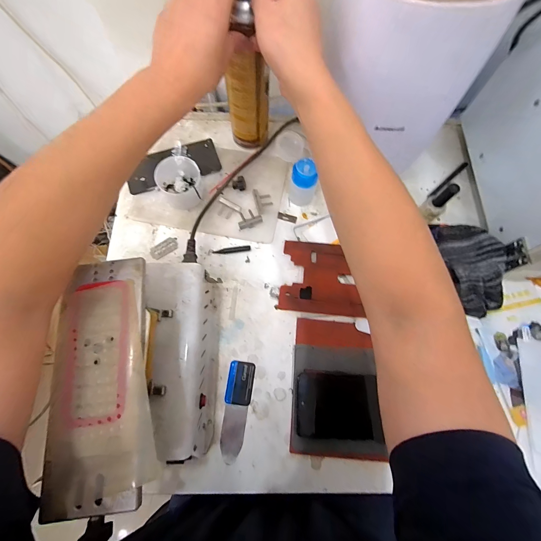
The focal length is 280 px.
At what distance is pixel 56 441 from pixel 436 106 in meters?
0.519

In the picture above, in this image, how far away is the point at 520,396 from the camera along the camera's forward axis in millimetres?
375

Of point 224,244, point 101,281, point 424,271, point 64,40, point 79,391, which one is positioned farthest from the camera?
point 64,40

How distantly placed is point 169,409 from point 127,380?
0.077 metres

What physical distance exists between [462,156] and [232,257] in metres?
0.443

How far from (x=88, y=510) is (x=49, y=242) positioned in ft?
0.667

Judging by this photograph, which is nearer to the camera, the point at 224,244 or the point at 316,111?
the point at 316,111

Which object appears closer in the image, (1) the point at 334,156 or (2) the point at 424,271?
(2) the point at 424,271

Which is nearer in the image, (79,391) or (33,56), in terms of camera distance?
(79,391)

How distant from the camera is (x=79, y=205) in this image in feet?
0.692

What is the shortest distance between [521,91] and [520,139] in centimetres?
6.3

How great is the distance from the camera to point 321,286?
1.357 feet

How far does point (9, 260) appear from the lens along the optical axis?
0.601 ft

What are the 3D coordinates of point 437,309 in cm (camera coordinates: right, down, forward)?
(12.2, 2.9, 20.3)

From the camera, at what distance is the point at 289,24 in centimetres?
25.3

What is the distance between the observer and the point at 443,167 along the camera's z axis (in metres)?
0.490

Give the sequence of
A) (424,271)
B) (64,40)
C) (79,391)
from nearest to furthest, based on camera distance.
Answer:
(424,271) → (79,391) → (64,40)

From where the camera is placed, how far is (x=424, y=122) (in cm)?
36.2

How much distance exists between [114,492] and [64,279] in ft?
0.560

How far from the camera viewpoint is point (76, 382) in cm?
23.4

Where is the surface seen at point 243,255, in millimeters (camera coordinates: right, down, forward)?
(-43, -24, 439)

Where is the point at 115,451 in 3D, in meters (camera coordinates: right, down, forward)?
(-0.123, 0.143, 0.221)

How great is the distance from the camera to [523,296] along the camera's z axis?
41.7 cm
